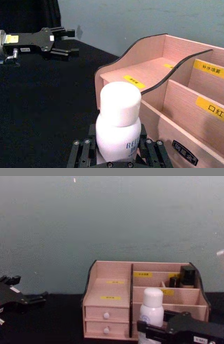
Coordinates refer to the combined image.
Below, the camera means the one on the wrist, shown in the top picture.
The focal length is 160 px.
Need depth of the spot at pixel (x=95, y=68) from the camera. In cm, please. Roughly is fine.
52
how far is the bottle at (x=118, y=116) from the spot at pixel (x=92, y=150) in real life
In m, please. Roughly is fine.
0.04
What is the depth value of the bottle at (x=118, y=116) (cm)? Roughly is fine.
12
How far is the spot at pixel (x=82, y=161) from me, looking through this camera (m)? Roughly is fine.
0.12
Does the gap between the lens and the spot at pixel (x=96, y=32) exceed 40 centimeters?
yes
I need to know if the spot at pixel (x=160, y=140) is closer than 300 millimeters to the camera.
yes
